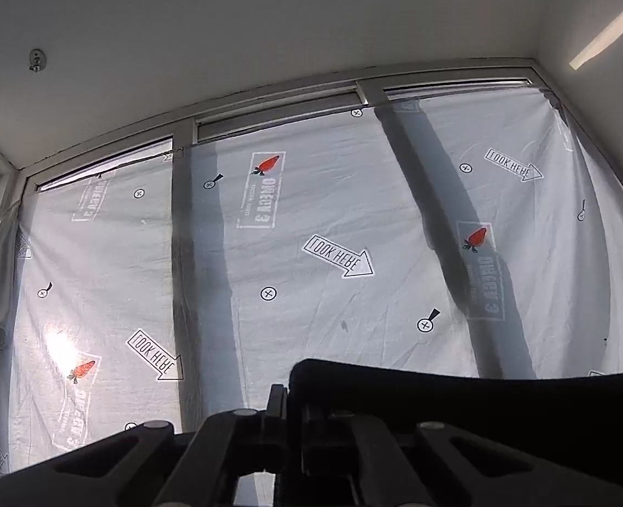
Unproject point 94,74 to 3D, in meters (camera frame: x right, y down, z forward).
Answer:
(-0.528, -0.460, 0.849)

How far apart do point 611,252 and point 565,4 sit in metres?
0.720

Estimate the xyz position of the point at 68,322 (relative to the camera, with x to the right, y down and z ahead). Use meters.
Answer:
(-0.515, 0.135, 0.751)

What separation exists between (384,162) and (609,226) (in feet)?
1.822

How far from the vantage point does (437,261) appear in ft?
2.492

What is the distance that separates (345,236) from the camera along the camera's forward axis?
0.800 m

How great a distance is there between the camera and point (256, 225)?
828 millimetres

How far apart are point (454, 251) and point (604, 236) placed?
389 mm

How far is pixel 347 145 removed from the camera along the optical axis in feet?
3.018

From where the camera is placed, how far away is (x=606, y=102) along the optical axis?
84.4 cm

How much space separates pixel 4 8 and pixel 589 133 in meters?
1.492

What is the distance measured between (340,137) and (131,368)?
0.672m

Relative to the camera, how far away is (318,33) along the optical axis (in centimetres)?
92.1

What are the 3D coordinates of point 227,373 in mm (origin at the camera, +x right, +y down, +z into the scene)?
(-145, 207, 680)

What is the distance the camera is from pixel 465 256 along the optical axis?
0.763 meters

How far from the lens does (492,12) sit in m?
0.914

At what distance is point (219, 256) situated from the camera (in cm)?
79.9

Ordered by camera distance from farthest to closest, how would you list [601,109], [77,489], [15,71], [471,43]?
[471,43] → [601,109] → [15,71] → [77,489]

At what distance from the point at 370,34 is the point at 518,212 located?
573 mm

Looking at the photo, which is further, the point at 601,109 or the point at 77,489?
the point at 601,109

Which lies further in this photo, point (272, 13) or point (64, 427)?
point (272, 13)

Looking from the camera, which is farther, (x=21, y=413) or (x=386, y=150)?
(x=386, y=150)

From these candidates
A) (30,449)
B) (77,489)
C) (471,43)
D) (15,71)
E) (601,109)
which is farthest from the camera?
(471,43)
